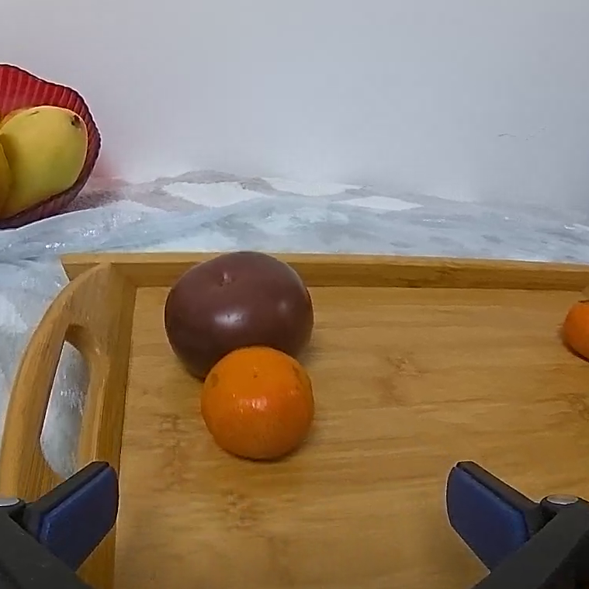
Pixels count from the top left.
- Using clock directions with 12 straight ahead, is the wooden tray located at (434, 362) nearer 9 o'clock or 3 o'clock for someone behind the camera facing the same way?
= 3 o'clock
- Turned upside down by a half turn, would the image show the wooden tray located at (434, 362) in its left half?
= yes
